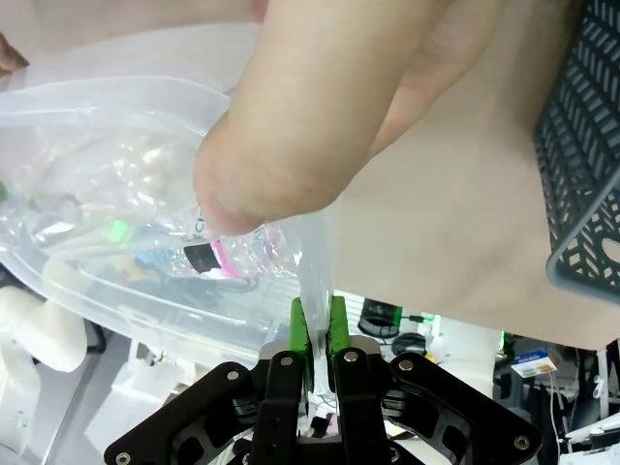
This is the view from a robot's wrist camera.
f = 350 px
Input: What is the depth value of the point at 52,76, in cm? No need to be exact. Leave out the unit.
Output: 30
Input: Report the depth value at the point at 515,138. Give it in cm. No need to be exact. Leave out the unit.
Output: 24
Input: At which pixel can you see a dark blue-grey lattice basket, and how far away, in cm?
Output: 581,145, 15 centimetres
